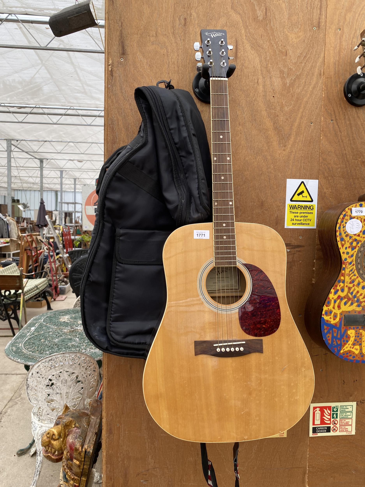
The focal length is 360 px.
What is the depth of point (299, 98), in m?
1.11
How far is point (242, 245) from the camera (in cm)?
91.1
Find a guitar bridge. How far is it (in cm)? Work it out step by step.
Location: (228, 347)
Edges: (194, 348), (262, 347)
Apparent span = √((262 - 194)² + (348 - 347)²) = 68 px
Physical span ≈ 16.5 cm
Distance from the camera = focal length × physical span / apparent span = 360 × 16.5 / 68 = 87.4 cm
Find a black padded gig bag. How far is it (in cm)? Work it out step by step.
Location: (144, 220)
Edges: (107, 351), (179, 90)
Apparent span = √((179 - 107)² + (351 - 90)²) = 271 px
Physical span ≈ 72.8 cm
Distance from the camera = focal length × physical span / apparent span = 360 × 72.8 / 271 = 96.7 cm
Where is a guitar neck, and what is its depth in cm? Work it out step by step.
Location: (222, 176)
Edges: (217, 79), (226, 266)
Apparent span = √((226 - 217)² + (266 - 79)²) = 187 px
Physical span ≈ 48.5 cm
Distance from the camera = focal length × physical span / apparent span = 360 × 48.5 / 187 = 93.4 cm
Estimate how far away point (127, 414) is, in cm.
111.5
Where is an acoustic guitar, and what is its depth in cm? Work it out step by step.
Location: (225, 312)
Edges: (216, 32), (230, 441)
Apparent span = √((230 - 216)² + (441 - 32)²) = 409 px
Physical span ≈ 100.4 cm
Distance from the camera = focal length × physical span / apparent span = 360 × 100.4 / 409 = 88.4 cm
